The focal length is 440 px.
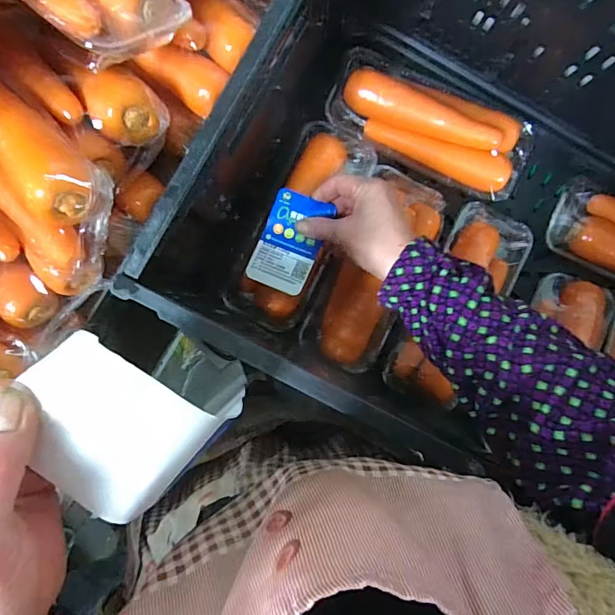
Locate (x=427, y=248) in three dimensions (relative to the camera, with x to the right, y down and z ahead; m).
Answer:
(0.097, -0.048, 0.361)

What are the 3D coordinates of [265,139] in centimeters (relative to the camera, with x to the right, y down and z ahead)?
(-4.6, -18.7, 49.6)

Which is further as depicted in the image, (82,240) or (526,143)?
(526,143)

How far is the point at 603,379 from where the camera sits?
297 millimetres

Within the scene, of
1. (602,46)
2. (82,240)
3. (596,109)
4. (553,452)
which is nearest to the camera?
(553,452)

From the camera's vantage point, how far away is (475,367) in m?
0.33

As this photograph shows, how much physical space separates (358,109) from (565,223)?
27.7cm

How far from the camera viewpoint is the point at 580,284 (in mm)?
502

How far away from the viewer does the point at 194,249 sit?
47.7 cm

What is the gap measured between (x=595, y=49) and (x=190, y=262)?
1.424 feet

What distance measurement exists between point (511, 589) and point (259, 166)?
0.44m

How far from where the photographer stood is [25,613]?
0.18 metres

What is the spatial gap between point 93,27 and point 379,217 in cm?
24.5

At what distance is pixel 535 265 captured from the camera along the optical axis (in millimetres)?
523

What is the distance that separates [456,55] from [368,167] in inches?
5.98

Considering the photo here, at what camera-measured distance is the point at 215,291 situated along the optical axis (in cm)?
50.1

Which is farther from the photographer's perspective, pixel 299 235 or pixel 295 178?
pixel 295 178

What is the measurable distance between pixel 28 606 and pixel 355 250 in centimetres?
31.0

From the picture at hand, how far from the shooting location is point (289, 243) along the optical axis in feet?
1.44

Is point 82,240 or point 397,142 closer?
point 82,240

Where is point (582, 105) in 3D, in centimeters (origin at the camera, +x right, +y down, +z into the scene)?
(29.0, -21.3, 46.8)

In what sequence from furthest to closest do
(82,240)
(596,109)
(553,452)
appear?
(596,109), (82,240), (553,452)

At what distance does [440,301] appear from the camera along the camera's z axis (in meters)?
0.35
